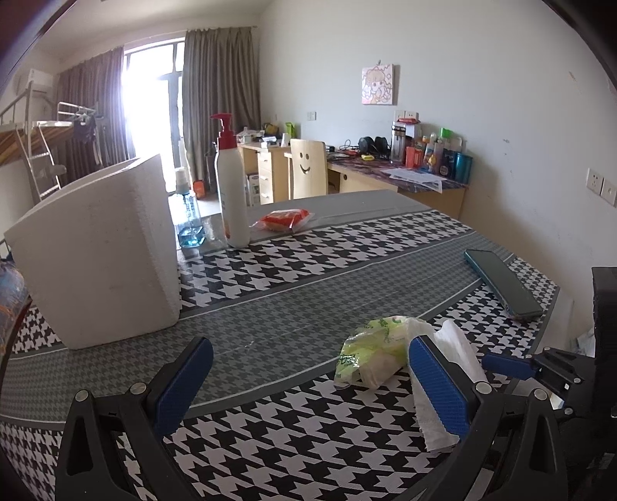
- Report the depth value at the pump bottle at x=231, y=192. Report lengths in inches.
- 11.3in
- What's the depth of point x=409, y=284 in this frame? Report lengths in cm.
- 26.8cm
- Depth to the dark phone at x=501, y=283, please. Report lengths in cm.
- 24.7cm
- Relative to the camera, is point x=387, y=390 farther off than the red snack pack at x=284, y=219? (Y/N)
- N
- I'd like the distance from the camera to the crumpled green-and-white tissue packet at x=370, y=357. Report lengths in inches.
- 6.1in
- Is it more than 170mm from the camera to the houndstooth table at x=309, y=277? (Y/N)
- Y
